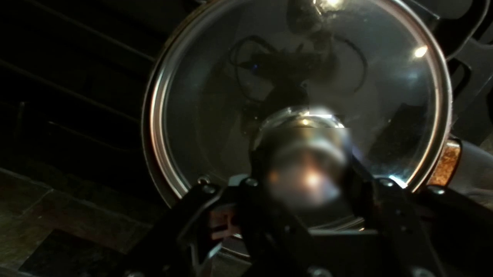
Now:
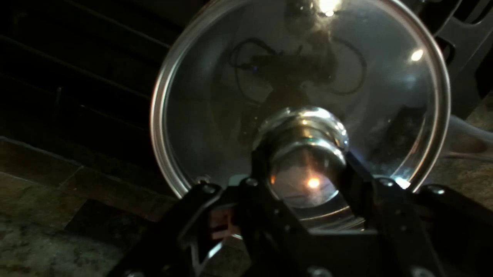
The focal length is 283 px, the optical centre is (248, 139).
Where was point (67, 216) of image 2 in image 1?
[25, 251]
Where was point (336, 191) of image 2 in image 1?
moved
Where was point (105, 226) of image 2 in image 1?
[71, 262]
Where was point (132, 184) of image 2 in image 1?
[109, 211]
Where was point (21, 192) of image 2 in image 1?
out of view
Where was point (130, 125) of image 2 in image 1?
[106, 145]
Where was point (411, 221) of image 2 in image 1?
on the gripper
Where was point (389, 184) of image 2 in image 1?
on the gripper
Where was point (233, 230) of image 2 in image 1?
on the gripper
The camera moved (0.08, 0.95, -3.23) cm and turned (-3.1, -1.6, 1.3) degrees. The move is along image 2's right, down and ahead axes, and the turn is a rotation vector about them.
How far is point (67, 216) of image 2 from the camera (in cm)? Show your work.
In image 1: (25, 251)
Lens distortion: small
Corrected for the turn = (25, 251) rotated by (3.1, 1.6, -1.3) degrees = (44, 236)
Parallax in x = 44 - 67 = -23 px
Pixels from centre = 44 - 248 = -204 px
Depth = (focal length * move right - pixels from centre * move ahead) / parallax = (283 * 0.08 - (-204) * (-3.23)) / (-23) = (22.64 - 658.92) / (-23) = -636.28 / (-23) = 27.7 cm
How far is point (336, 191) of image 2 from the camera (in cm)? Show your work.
In image 1: it moved, so can't triangulate
Depth ~ 15.3 cm
